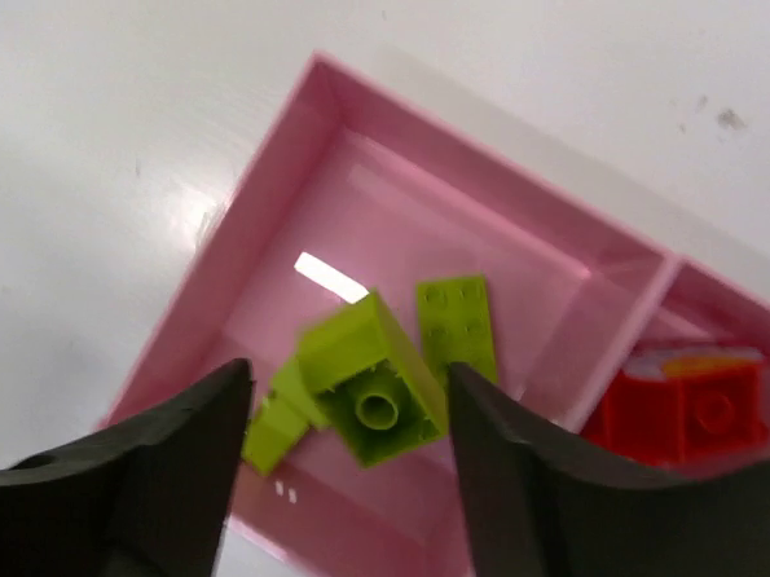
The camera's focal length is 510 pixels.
Looking at this frame, should the TCP go left to align with the wide pink bin at 264,220?
yes
Is the wide pink bin at 264,220 still farther away than 6 cm along the line the tool tip is pointing?
yes
Determine whether the lime green brick at 375,388 is within 1 cm of the end-effector fingertips.
no
